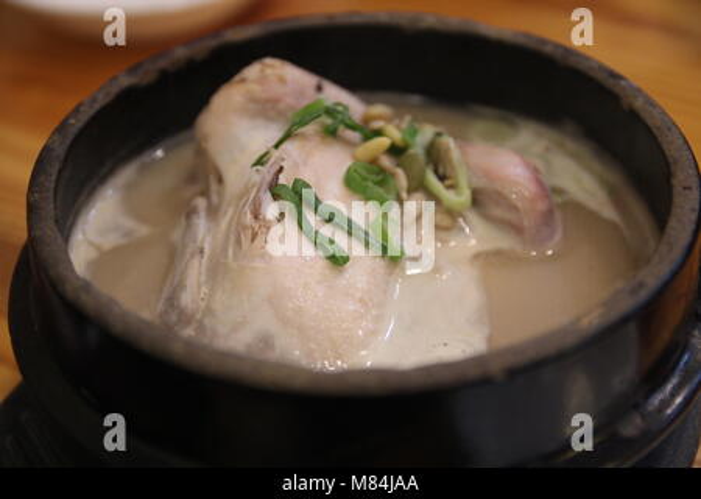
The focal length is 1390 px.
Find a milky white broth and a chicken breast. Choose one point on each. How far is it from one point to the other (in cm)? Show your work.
Milky white broth: at (458, 270), depth ≈ 37.2 cm
Chicken breast: at (242, 228), depth ≈ 34.9 cm
Offset across the image ≈ 5.7 cm
Depth offset = 37.2 − 34.9 = 2.3 cm
Straight-line distance = √(offset across the image² + depth offset²) = √(5.7² + 2.3²) = 6.1 cm
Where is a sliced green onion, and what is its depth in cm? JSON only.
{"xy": [313, 116], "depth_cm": 38.1}
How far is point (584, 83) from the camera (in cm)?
39.1
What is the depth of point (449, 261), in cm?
37.4
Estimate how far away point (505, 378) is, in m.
0.30
